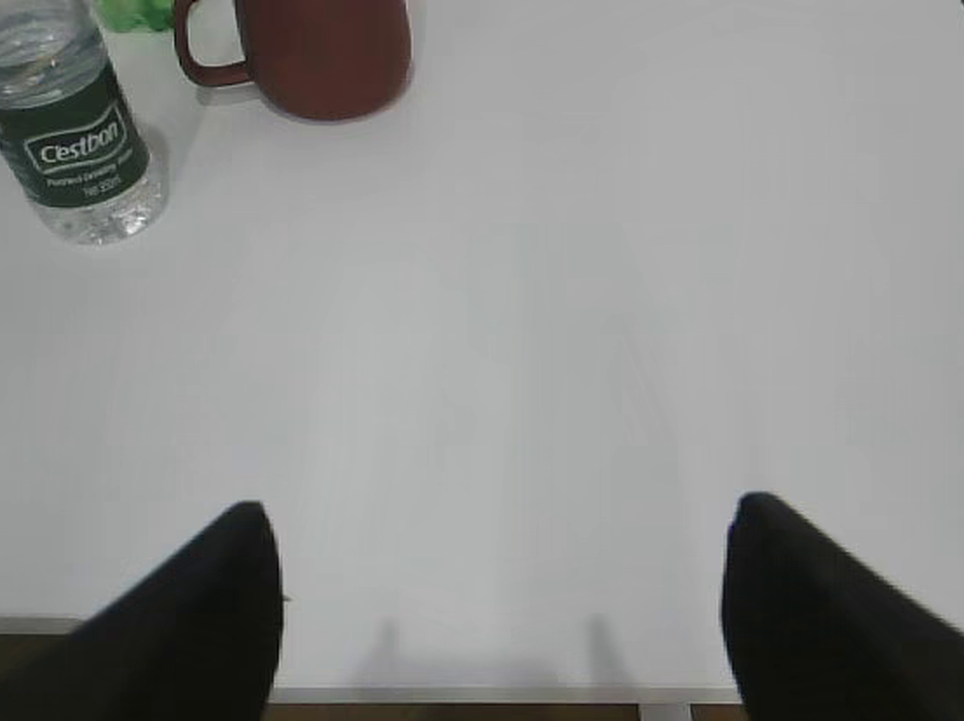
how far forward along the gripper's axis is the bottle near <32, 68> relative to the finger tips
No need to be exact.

Approx. 0.27 meters.

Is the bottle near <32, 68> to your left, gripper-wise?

Yep.

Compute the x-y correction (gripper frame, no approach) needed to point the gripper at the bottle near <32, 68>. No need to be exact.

Left by 0.18 meters and up by 0.05 meters.

